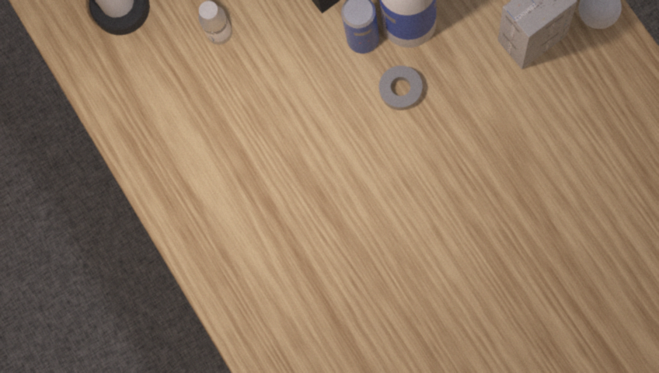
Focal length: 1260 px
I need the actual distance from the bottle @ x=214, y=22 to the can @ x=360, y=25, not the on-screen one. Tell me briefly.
approx 0.24 m
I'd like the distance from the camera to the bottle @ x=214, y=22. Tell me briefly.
The camera is 2.00 m from the bottle @ x=214, y=22.
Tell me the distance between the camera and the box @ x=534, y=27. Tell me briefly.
The depth is 1.88 m.
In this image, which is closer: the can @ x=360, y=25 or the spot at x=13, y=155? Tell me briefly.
The can @ x=360, y=25, I think.
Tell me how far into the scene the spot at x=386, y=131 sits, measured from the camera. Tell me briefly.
About 2.03 m from the camera.
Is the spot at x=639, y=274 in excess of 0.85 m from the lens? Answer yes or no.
yes
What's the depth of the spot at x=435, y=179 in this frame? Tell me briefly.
2.00 m from the camera.
